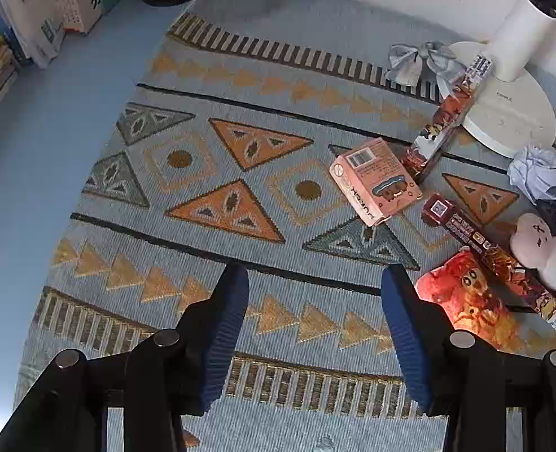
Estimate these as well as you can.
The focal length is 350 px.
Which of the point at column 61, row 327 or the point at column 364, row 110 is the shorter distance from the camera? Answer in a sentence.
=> Of the point at column 61, row 327 and the point at column 364, row 110, the one in front from the camera's view is the point at column 61, row 327.
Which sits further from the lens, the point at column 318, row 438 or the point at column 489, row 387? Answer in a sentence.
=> Out of the point at column 489, row 387 and the point at column 318, row 438, the one further from the camera is the point at column 318, row 438.
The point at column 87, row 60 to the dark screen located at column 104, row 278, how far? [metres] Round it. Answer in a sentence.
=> The camera can't see the dark screen from here.
